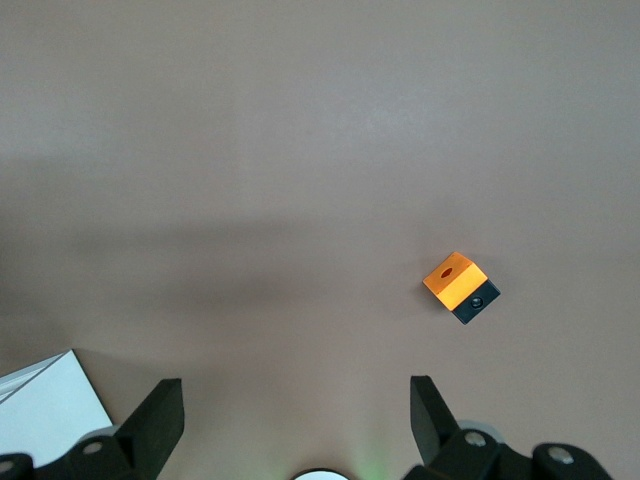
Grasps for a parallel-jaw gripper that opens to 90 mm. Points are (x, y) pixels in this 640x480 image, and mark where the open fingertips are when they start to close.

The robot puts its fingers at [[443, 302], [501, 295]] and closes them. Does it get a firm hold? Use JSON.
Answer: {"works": false, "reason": "finger_hits_object"}

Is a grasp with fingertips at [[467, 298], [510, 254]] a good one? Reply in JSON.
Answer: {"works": false, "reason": "finger_hits_object"}

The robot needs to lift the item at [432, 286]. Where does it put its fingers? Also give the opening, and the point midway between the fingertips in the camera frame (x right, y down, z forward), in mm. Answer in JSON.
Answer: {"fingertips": [[439, 308], [484, 267]], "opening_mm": 90, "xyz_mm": [209, 70, 579]}

